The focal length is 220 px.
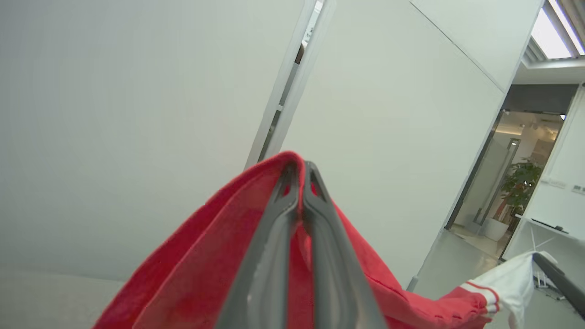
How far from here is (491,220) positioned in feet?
12.521

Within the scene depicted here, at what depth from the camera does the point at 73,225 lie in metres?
0.515

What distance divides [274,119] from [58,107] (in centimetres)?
50.0

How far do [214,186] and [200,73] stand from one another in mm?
304

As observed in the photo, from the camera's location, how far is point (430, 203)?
1.027m

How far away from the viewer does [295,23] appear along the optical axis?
60.6 centimetres

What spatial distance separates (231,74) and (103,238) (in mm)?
540

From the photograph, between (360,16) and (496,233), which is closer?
(360,16)

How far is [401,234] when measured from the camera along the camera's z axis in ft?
3.273

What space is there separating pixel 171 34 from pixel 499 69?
134.3 centimetres

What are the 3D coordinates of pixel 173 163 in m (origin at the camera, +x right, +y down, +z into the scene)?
(-0.315, 0.018, 0.573)

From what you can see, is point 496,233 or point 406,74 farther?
point 496,233

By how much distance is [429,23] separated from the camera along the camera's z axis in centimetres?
77.7

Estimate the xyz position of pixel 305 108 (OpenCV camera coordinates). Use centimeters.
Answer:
(3.4, -14.5, 68.0)

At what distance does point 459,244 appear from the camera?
10.113ft

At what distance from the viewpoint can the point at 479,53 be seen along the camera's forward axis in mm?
916

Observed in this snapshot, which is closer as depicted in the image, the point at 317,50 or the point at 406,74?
the point at 317,50
